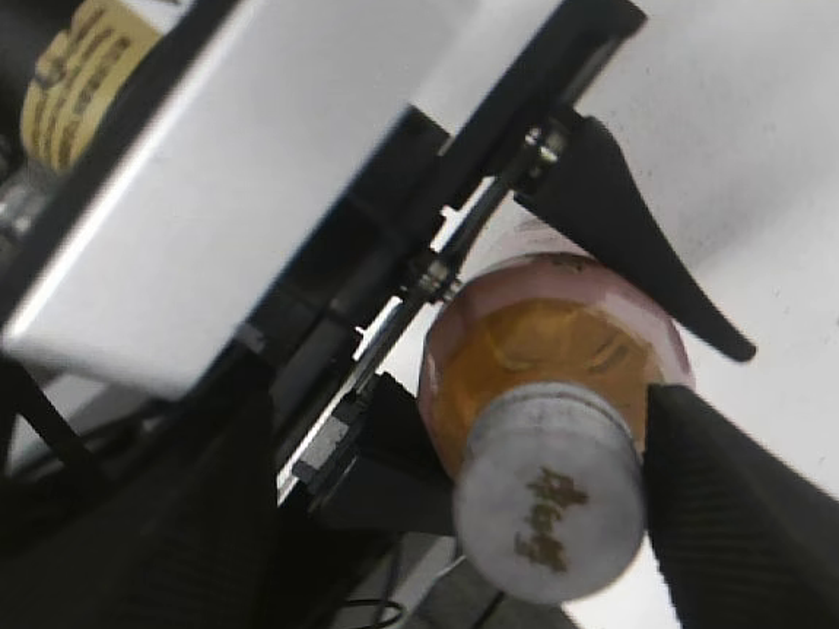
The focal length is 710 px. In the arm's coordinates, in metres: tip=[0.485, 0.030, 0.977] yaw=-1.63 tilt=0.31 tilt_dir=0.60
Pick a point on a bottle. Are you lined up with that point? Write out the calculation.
Bottle: at (546, 353)
Spot straight below the gripper: (463, 444)
Offset right in the image ≈ 0.012 m
Offset up in the image ≈ 0.010 m
Image right, in the arm's axes = (cos(yaw), sin(yaw)) = (cos(-1.63), sin(-1.63)) = (-0.059, -0.998)
Image up, in the arm's axes = (-sin(yaw), cos(yaw)) = (0.998, -0.059)
Move = offset right × image right + offset up × image up = 0.012 × (-0.059, -0.998) + 0.010 × (0.998, -0.059) = (0.009, -0.013) m
New position = tip + move = (0.485, 0.030) + (0.009, -0.013) = (0.494, 0.017) m
Length of the move = √(0.009² + (-0.013)²) = 0.016 m
Lined up (within 0.02 m)? 0.016 < 0.02, so yes
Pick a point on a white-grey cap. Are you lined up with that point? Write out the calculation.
White-grey cap: at (549, 502)
Spot straight below the gripper: (463, 444)
Offset right in the image ≈ 0.015 m
Offset up in the image ≈ -0.003 m
Image right, in the arm's axes = (cos(yaw), sin(yaw)) = (cos(-1.63), sin(-1.63)) = (-0.059, -0.998)
Image up, in the arm's axes = (-sin(yaw), cos(yaw)) = (0.998, -0.059)
Move = offset right × image right + offset up × image up = 0.015 × (-0.059, -0.998) + (-0.003) × (0.998, -0.059) = (-0.004, -0.015) m
New position = tip + move = (0.485, 0.030) + (-0.004, -0.015) = (0.481, 0.015) m
Length of the move = √((-0.004)² + (-0.015)²) = 0.016 m
Lined up (within 0.02 m)? 0.016 < 0.02, so yes
